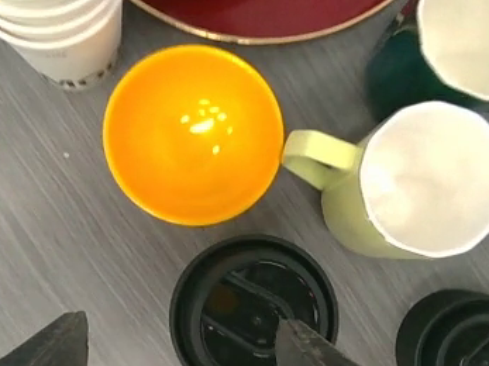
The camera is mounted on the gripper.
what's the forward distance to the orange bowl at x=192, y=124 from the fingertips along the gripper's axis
229 mm

